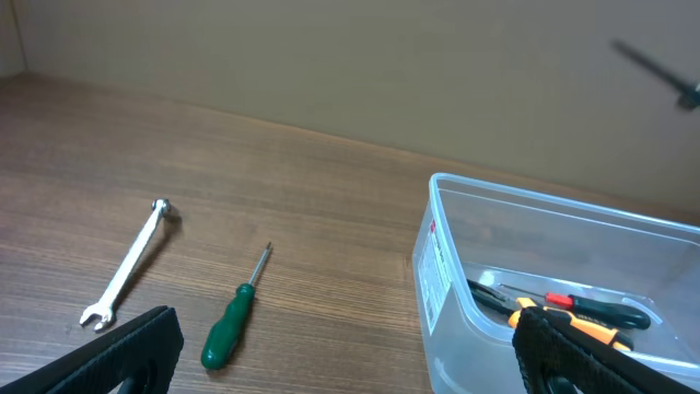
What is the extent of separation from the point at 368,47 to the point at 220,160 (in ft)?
0.908

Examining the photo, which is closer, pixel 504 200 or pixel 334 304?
pixel 334 304

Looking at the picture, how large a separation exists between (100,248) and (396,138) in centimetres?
45.2

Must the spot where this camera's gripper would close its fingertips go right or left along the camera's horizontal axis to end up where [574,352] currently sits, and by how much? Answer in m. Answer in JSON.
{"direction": "right", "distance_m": 0.046}

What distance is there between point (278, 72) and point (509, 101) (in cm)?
37.4

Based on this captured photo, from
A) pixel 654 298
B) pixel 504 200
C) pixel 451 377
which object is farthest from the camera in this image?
pixel 654 298

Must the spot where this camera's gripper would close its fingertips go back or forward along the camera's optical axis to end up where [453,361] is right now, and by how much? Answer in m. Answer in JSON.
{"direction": "forward", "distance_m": 0.139}

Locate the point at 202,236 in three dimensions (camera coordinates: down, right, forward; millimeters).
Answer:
(38, -145, 346)

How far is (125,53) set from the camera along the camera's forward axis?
0.562 metres

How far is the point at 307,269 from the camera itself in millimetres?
339

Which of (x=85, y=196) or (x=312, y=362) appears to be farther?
(x=85, y=196)

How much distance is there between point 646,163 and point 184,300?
29.22 inches

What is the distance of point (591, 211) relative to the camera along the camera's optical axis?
0.356 m

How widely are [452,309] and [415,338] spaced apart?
82mm

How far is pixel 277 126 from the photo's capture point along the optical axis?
0.596 meters

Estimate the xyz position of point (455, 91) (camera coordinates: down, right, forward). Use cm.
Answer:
(-17.1, 16.7, 56.7)

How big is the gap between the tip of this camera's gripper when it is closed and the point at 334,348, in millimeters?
198

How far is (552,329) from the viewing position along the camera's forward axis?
79 mm

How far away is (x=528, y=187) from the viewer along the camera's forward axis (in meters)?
0.602

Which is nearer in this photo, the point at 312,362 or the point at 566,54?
the point at 312,362

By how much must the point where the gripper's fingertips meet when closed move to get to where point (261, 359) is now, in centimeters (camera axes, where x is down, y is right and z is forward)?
(8.3, -6.3, 16.0)

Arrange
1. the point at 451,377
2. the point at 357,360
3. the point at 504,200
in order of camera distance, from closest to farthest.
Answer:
the point at 451,377 → the point at 357,360 → the point at 504,200

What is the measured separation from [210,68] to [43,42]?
0.869 ft

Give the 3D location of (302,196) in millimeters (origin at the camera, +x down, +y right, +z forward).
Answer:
(-2, -60, 440)

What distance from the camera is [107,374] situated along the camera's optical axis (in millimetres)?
68

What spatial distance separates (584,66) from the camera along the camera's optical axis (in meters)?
0.535

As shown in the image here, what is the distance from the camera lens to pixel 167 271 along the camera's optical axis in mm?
302
